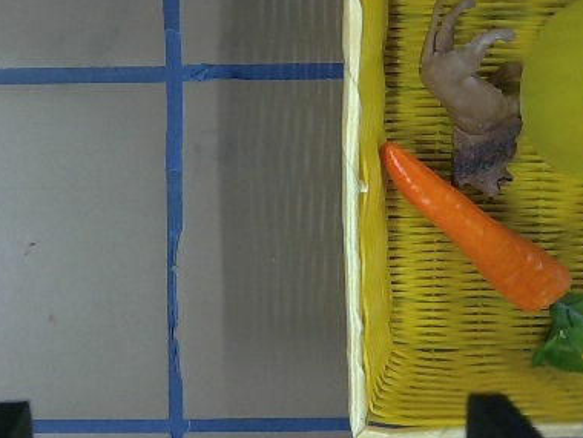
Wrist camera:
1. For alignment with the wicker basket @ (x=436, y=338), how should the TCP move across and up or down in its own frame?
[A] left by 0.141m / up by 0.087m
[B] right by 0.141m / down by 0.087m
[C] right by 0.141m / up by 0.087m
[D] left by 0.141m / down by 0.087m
[B] right by 0.141m / down by 0.087m
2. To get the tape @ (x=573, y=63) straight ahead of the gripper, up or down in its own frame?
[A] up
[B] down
[A] up
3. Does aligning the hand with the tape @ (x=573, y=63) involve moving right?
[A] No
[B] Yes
[B] Yes
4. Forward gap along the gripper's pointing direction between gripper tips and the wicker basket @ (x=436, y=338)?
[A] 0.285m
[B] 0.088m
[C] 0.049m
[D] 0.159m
[A] 0.285m
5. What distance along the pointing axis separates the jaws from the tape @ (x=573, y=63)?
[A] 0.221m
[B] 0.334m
[A] 0.221m
